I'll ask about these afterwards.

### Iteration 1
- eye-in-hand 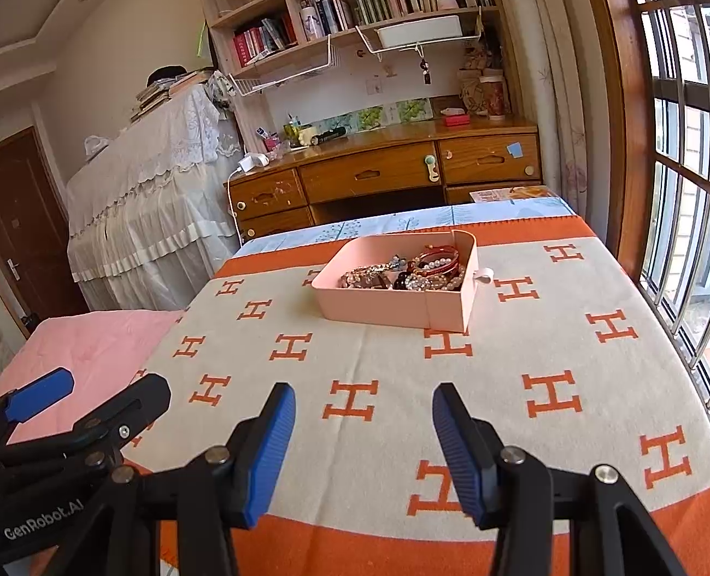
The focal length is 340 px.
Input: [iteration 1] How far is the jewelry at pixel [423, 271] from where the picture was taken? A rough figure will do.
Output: 38 cm
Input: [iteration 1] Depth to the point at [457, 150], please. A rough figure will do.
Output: 96 cm

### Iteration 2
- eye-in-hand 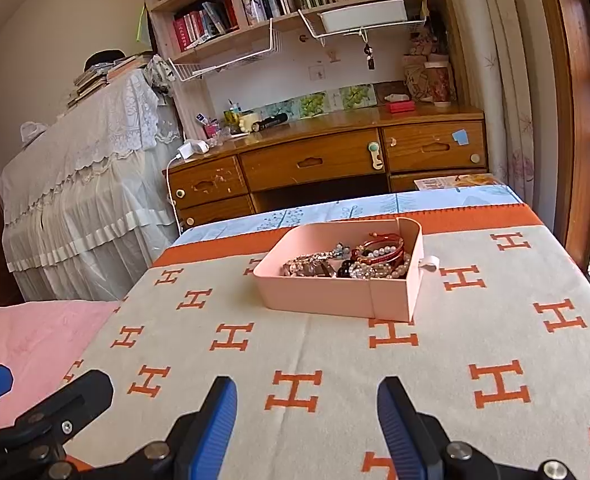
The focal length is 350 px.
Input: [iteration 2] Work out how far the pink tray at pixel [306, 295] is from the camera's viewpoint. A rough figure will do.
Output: 35 cm
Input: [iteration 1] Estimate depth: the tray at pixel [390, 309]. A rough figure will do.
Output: 34 cm
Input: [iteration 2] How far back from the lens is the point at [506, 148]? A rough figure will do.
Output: 91 cm
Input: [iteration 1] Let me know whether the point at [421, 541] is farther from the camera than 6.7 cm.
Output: Yes
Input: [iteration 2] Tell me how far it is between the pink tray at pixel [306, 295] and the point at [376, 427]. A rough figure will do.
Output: 16 cm
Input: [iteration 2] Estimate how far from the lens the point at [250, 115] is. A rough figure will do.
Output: 151 cm
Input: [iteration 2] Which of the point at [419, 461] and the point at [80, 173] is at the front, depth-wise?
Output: The point at [419, 461]
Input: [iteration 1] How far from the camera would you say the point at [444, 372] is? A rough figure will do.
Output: 28 cm
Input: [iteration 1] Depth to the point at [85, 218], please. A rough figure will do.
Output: 158 cm
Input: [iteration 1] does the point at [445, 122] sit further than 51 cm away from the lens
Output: Yes
